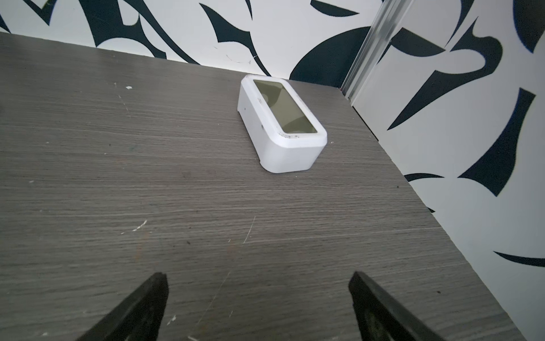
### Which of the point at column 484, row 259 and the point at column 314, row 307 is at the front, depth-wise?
the point at column 314, row 307

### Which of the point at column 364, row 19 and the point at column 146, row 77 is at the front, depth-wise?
the point at column 146, row 77

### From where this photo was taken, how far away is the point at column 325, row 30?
39 cm

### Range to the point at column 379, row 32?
39 cm

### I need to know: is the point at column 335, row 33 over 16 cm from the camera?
yes

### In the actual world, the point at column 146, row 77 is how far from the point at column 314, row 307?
36 cm

